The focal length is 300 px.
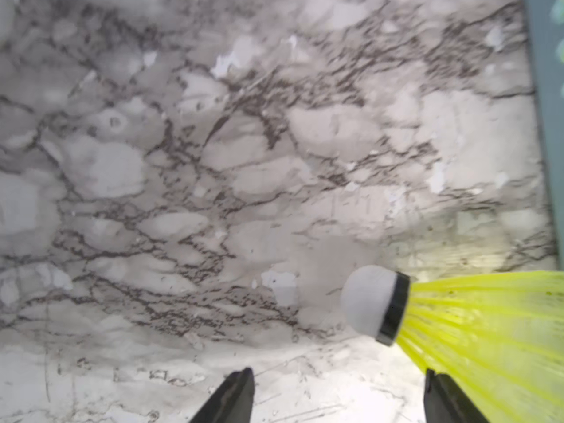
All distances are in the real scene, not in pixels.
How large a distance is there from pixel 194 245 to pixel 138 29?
8.4 cm

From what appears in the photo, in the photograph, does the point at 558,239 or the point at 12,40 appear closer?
the point at 558,239

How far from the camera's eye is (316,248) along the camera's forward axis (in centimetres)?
12.8

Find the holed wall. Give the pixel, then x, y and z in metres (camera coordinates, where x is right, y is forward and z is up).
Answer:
(548, 83), at (0.112, 0.108, 0.051)

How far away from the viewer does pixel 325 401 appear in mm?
128

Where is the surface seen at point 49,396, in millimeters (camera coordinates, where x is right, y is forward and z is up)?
(-90, 137, -69)

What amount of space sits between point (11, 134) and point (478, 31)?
197 mm

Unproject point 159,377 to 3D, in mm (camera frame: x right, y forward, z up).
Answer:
(-49, 133, -64)

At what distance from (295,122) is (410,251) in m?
0.07

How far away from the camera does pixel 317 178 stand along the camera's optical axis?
0.13 metres

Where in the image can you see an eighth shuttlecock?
[483,326]

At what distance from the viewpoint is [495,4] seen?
0.12 m

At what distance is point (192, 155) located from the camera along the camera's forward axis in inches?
5.17

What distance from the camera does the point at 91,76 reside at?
13.4 centimetres

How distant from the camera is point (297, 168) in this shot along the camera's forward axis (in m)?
0.13

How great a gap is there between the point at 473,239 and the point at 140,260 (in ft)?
0.47

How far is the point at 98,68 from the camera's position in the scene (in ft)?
0.44
